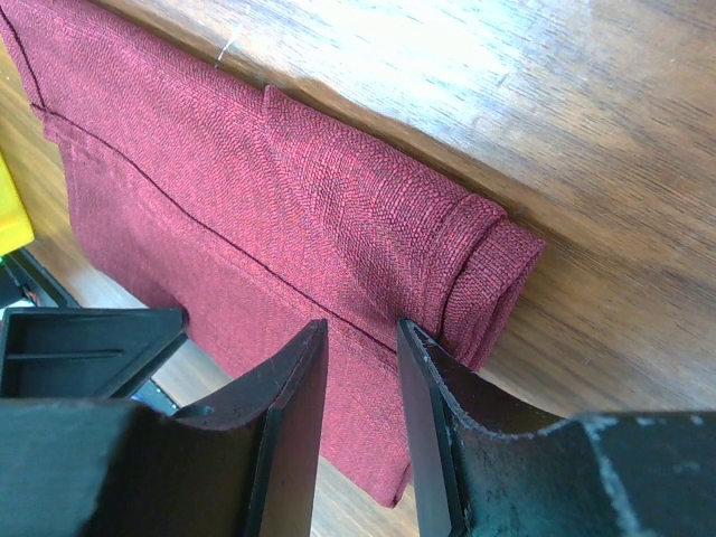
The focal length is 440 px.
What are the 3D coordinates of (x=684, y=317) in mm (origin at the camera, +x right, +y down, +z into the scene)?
(71, 9, 98)

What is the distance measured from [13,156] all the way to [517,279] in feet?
1.29

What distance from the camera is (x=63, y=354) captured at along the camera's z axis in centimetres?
22.0

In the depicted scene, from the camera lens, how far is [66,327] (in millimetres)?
226

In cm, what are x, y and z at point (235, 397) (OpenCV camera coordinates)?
(-2.4, 2.3, 8.2)

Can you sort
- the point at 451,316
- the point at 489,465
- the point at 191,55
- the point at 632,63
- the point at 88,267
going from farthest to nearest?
the point at 88,267, the point at 191,55, the point at 451,316, the point at 632,63, the point at 489,465

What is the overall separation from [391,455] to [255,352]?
0.09m

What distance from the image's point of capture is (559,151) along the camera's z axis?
9.7 centimetres

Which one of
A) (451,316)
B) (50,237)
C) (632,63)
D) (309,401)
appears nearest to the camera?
(632,63)

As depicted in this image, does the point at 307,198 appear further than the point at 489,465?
Yes

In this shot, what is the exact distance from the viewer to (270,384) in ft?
0.29

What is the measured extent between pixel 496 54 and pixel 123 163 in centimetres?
18.8

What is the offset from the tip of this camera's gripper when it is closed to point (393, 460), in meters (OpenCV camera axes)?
(0.013, 0.065, 0.047)

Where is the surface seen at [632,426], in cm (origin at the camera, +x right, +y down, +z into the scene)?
(2.0, 1.1, 3.3)

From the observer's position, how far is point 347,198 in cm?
12.9

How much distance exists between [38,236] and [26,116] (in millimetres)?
171

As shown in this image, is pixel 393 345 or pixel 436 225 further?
pixel 393 345

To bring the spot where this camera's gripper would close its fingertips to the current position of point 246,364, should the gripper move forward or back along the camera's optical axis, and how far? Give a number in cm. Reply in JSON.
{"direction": "forward", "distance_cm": 9.2}

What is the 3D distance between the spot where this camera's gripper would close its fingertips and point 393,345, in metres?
0.01

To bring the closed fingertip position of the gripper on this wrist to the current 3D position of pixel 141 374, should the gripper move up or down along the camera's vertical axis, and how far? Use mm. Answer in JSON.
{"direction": "down", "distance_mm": 39}

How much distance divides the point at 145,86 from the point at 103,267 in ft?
0.59

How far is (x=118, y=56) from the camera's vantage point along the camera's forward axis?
168mm

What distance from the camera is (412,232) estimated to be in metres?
0.12

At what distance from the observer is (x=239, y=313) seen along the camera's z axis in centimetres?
22.1

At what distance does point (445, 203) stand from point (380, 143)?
0.03m

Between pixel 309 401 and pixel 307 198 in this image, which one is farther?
pixel 307 198

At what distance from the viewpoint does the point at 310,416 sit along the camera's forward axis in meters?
0.11
